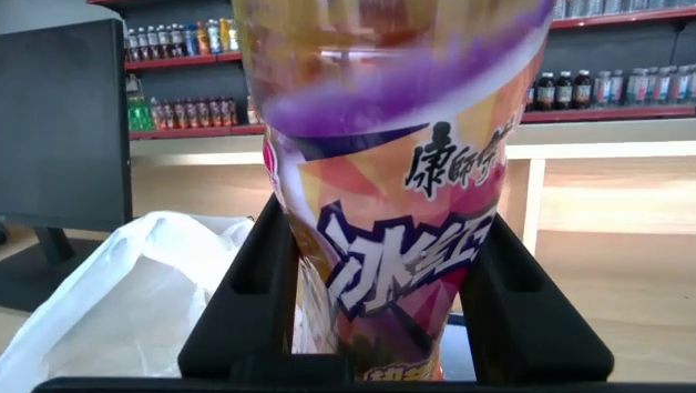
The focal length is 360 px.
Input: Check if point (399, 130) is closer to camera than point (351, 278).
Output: Yes.
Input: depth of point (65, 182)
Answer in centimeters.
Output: 45.3 centimetres.
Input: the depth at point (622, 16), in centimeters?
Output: 147.3 centimetres.
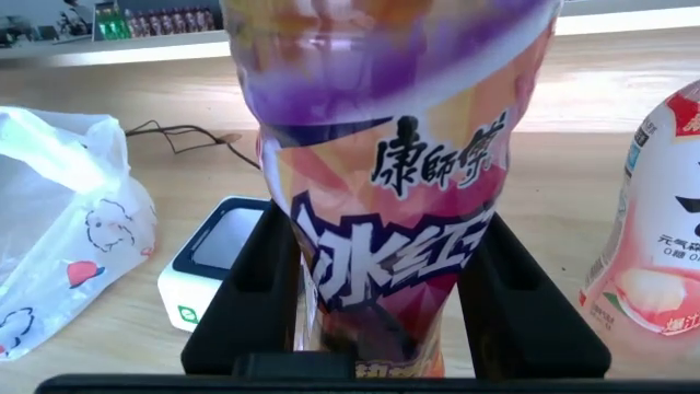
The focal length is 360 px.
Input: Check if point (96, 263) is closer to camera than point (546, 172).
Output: Yes.
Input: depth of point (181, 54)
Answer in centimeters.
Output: 49.5 centimetres.
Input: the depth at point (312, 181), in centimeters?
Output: 6.8 centimetres.
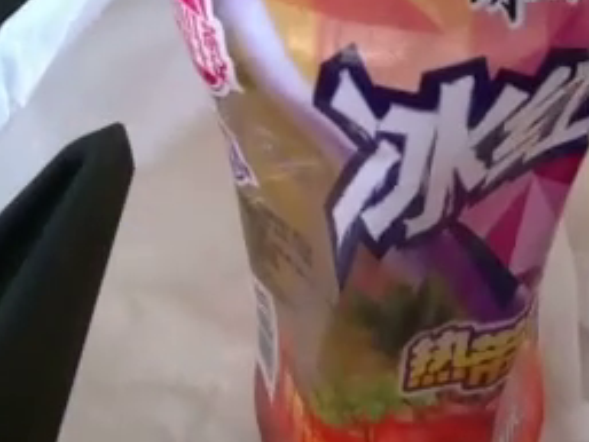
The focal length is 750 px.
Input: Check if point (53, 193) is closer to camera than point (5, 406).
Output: No.
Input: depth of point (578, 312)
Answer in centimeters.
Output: 17.9 centimetres.
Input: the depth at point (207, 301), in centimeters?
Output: 20.5 centimetres.
